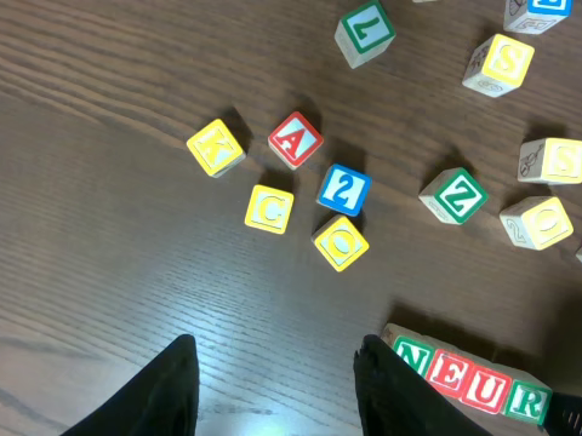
Q: Quick check: width of the yellow-faced cube at (341, 244)? (in inches) Answer in JSON.
A: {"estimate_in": 1.2}
Q: Looking at this photo, what's the depth of the green-edged cube at (452, 195)? (in inches) Answer in JSON.
A: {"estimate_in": 10.9}
Q: distance from camera to the yellow-faced cube at (341, 244)? (in inches) Answer in JSON.
A: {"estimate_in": 11.1}
